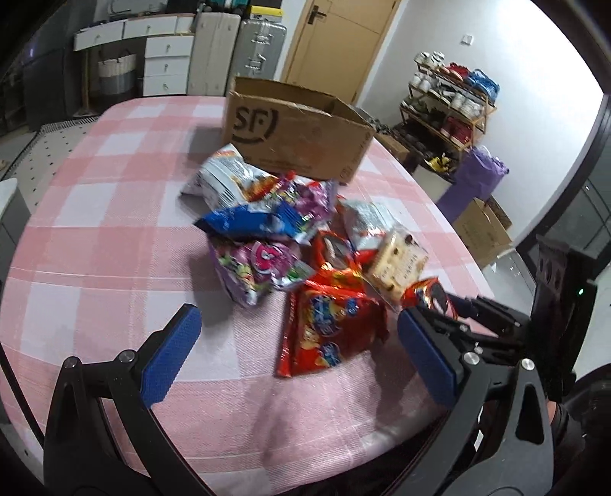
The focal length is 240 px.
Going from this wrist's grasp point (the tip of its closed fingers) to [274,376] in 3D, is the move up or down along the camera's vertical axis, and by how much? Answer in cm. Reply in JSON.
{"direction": "down", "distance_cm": 8.3}

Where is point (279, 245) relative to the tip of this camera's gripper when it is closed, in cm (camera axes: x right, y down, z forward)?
(-1.8, -3.2, 8.1)

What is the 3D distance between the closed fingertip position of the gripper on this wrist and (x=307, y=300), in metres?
0.08

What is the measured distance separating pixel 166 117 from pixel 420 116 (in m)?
2.39

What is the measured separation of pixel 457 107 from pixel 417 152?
25.85 inches

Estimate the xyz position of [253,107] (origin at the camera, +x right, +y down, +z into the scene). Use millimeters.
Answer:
(-64, -186, 285)

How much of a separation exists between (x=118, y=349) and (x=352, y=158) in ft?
1.38

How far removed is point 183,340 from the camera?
90 mm

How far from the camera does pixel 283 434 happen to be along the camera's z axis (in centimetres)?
14.9

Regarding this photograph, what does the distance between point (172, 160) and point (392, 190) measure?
0.44 metres

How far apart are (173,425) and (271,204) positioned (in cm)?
20.8

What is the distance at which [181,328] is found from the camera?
90mm

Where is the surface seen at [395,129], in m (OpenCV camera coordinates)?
(1.090, -1.277, 2.313)

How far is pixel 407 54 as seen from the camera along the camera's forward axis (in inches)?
84.13

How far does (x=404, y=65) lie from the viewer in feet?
7.37

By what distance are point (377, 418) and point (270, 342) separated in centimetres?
13.4

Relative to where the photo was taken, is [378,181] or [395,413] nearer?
[395,413]

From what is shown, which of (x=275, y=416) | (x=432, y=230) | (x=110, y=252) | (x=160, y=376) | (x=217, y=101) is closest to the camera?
(x=160, y=376)

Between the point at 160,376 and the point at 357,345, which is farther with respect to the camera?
the point at 357,345

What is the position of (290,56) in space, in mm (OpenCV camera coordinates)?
(-115, -2327, 2301)

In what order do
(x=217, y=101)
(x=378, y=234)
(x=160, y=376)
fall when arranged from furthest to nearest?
1. (x=217, y=101)
2. (x=378, y=234)
3. (x=160, y=376)

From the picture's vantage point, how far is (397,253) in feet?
0.89

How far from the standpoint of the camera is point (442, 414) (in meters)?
0.18

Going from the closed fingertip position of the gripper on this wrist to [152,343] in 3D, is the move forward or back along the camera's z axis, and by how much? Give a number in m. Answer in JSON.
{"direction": "back", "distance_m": 0.057}

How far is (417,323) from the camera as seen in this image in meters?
0.10

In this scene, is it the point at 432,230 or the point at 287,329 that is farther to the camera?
the point at 432,230

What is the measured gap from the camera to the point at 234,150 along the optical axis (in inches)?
12.00
